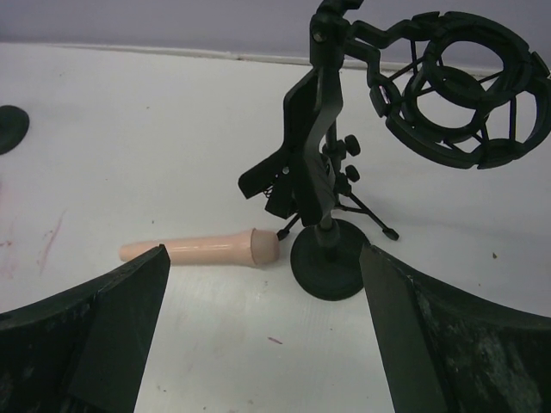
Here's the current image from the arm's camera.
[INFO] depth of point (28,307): 8 centimeters.
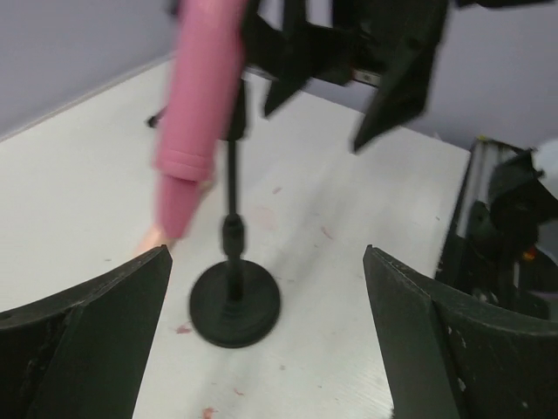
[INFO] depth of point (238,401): 34 centimeters.
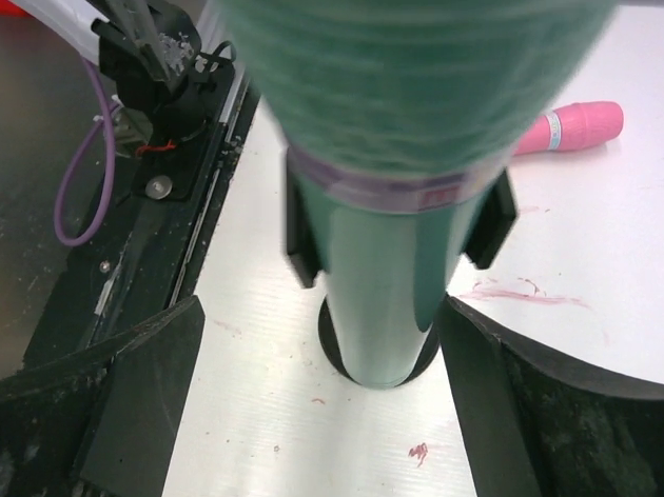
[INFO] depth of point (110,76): 39 centimeters.
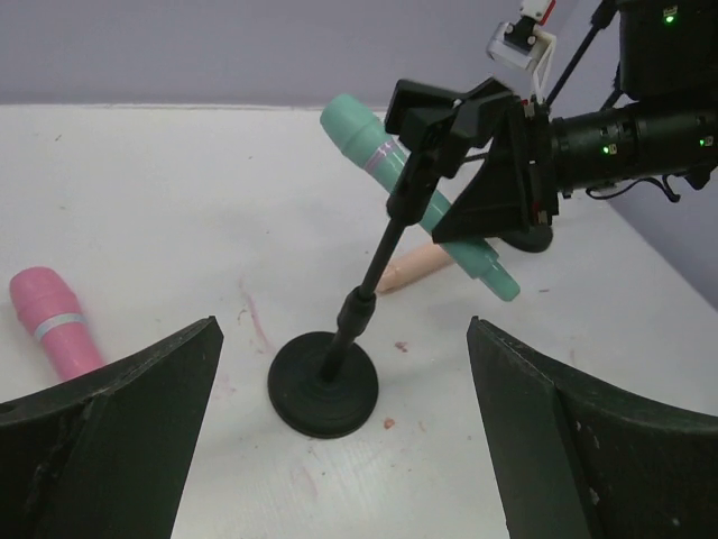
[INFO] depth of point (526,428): 10 centimeters.
